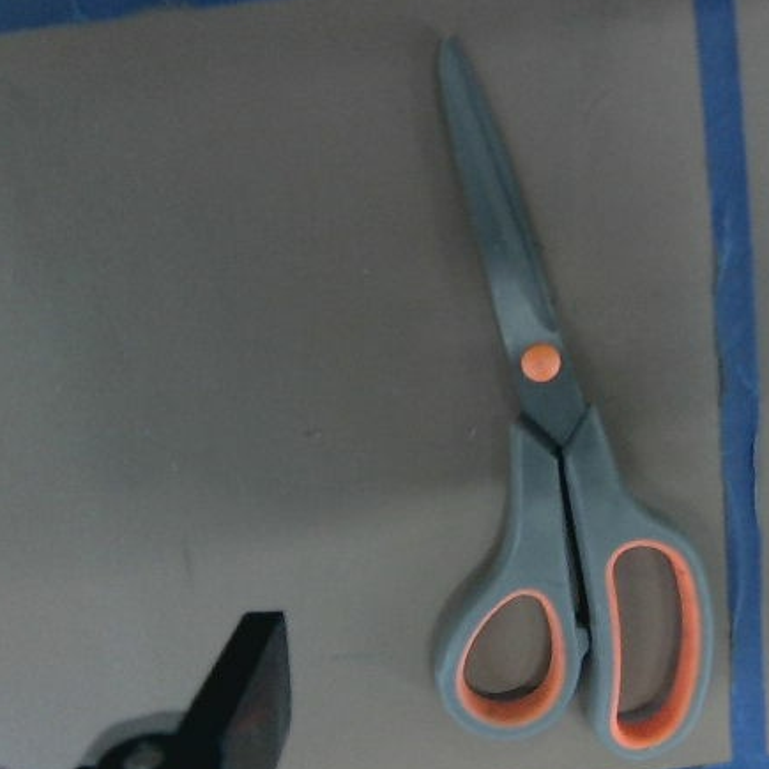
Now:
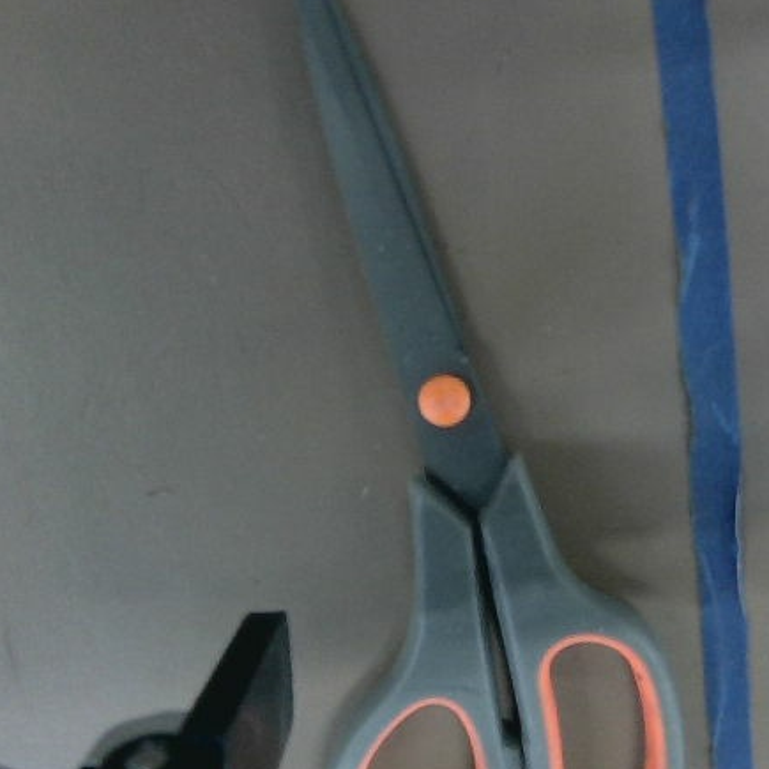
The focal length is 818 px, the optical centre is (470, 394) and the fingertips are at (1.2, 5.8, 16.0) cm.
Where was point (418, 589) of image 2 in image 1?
[515, 505]
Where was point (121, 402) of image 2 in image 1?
[288, 363]
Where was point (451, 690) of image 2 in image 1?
[538, 583]
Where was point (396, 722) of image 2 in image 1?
[494, 610]
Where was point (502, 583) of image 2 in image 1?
[579, 501]
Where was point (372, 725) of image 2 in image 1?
[476, 613]
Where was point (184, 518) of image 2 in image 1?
[331, 453]
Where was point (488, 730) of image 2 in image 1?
[566, 615]
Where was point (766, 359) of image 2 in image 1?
out of view
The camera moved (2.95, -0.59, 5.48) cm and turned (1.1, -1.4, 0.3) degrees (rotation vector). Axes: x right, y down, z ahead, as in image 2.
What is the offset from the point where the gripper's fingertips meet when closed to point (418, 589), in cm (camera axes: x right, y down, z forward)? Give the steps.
Same point in image 1: (515, 505)
Lens distortion: small
With the camera's turn undone = (515, 505) rotated by (-1.1, 1.4, -0.3) degrees = (536, 521)
Shift in x = 536 − 418 = 118 px
Pixels from centre = 536 − 470 = 66 px
Depth = (focal length × move right − pixels from centre × move ahead) ÷ shift = (818 × 2.95 − 66 × 5.48) ÷ 118 = (2413.1 − 361.68) ÷ 118 = 2051.42 ÷ 118 = 17.4 cm
Right of the camera = (x − centre x) × depth ÷ focal length = (418 − 470) × 17.4 ÷ 818 = -1.1 cm
Down from the camera = (y − centre y) × depth ÷ focal length = (589 − 394) × 17.4 ÷ 818 = 4.1 cm
From the fingertips = (right, down, depth) − fingertips = (-1.1, 4.1, 17.4) − (1.2, 5.8, 16.0) = (-2.3, -1.7, 1.4) cm
Between the fingers? no
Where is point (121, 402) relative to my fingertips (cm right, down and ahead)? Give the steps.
Same point in image 1: (288, 363)
Lens distortion: small
With the camera's turn undone = (288, 363) rotated by (-1.1, 1.4, -0.3) degrees = (309, 380)
Shift in x = 309 − 121 = 188 px
Pixels from centre = 309 − 470 = -161 px
Depth = (focal length × move right − pixels from centre × move ahead) ÷ shift = (818 × 2.95 − (-161) × 5.48) ÷ 188 = (2413.1 − (-882.28)) ÷ 188 = 3295.38 ÷ 188 = 17.5 cm
Right of the camera = (x − centre x) × depth ÷ focal length = (121 − 470) × 17.5 ÷ 818 = -7.5 cm
Down from the camera = (y − centre y) × depth ÷ focal length = (402 − 394) × 17.5 ÷ 818 = 0.2 cm
From the fingertips = (right, down, depth) − fingertips = (-7.5, 0.2, 17.5) − (1.2, 5.8, 16.0) = (-8.7, -5.6, 1.5) cm
Between the fingers? no
